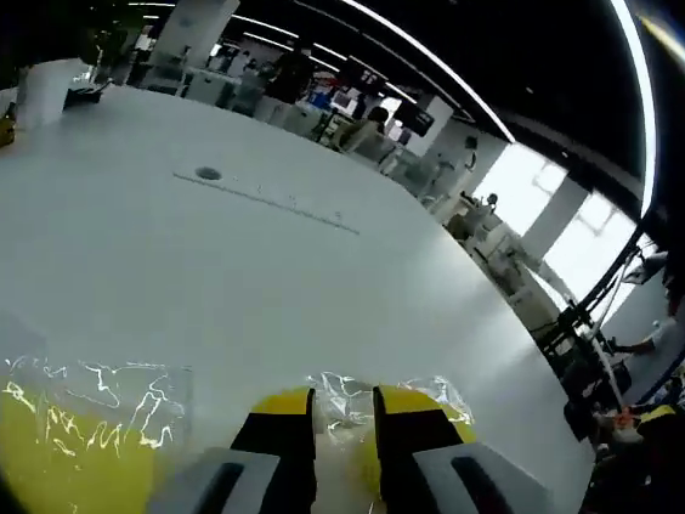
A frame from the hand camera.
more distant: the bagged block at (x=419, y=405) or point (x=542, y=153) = Point (x=542, y=153)
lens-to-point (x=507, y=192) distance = 4.37 m
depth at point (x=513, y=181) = 4.27 m
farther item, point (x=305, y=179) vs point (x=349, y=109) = Point (x=349, y=109)
